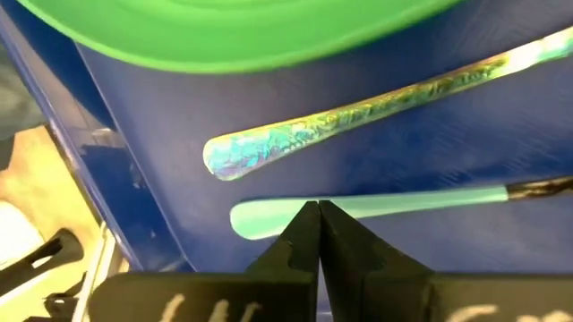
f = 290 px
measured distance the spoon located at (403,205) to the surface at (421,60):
5 centimetres
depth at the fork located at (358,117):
11 centimetres
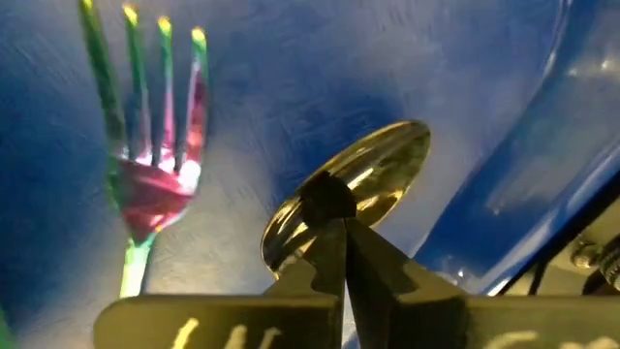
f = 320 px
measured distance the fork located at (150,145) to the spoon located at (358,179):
6 centimetres
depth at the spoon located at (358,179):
10 centimetres
